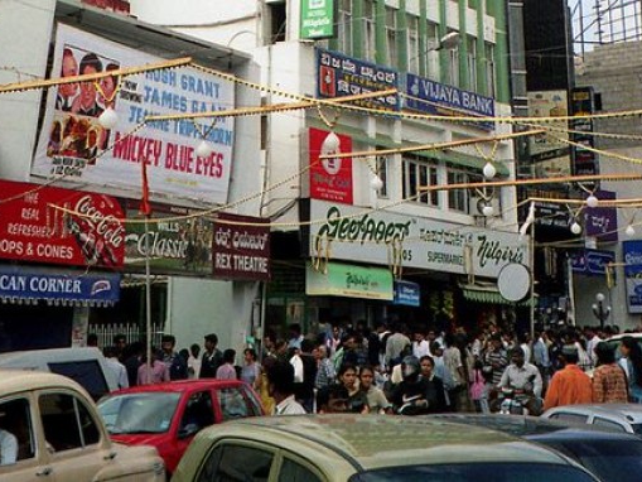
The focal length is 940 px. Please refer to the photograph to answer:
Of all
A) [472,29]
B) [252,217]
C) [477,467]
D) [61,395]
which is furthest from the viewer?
[472,29]

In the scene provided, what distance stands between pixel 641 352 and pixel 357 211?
15.1 metres

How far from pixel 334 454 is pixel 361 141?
78.9 ft

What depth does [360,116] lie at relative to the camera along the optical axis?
27.8m

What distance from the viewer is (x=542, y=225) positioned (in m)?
35.4

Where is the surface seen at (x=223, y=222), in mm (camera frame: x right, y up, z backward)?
(-2285, 430, -22069)

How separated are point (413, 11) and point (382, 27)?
193 centimetres

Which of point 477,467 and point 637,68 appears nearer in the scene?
point 477,467

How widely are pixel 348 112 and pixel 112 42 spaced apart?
344 inches

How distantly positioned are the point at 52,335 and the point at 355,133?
11.3 metres

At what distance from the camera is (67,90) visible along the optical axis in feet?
64.1

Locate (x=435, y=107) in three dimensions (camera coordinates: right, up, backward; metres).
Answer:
(3.67, 4.25, -29.84)

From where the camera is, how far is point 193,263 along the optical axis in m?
21.6

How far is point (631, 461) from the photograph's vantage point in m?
5.68

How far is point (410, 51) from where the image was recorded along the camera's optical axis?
99.3 ft

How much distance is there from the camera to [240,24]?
2699 centimetres

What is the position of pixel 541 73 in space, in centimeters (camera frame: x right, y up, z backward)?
(951, 720, -4020)

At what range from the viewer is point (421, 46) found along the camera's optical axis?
30.6 m

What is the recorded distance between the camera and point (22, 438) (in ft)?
21.1

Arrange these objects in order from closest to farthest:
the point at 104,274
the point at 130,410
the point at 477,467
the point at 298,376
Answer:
1. the point at 477,467
2. the point at 130,410
3. the point at 298,376
4. the point at 104,274

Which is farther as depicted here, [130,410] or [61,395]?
[130,410]

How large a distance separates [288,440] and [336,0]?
75.3 ft

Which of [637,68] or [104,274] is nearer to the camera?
[104,274]
